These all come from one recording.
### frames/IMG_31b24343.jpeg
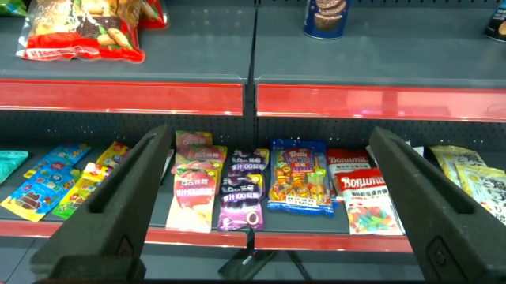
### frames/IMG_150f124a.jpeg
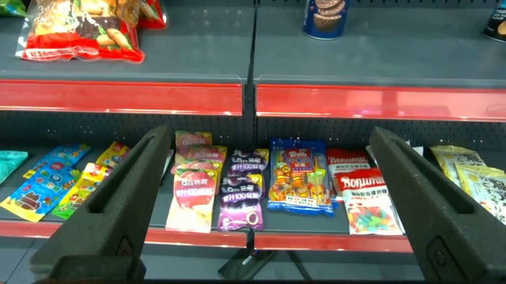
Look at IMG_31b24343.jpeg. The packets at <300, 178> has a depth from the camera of 672 mm.
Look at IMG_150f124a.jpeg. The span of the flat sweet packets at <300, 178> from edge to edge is 149 mm.
